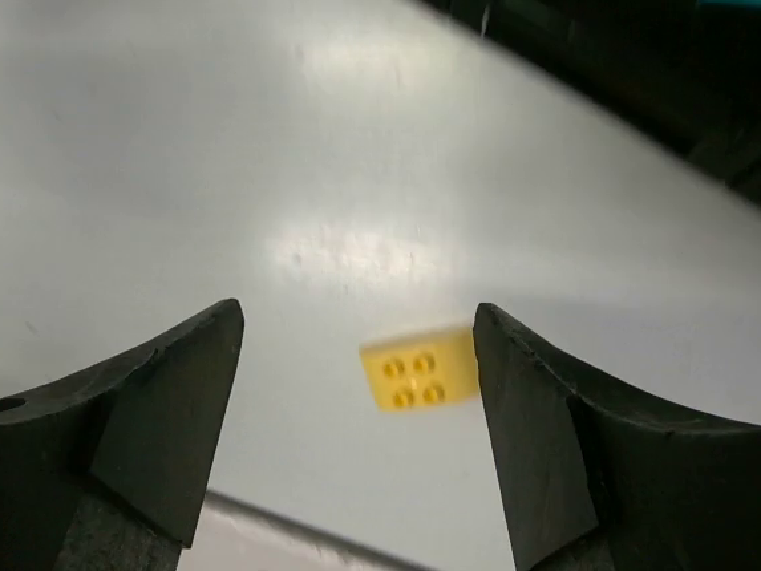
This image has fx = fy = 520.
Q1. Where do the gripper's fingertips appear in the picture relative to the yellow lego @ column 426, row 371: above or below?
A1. above

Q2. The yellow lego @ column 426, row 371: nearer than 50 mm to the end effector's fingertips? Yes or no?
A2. no

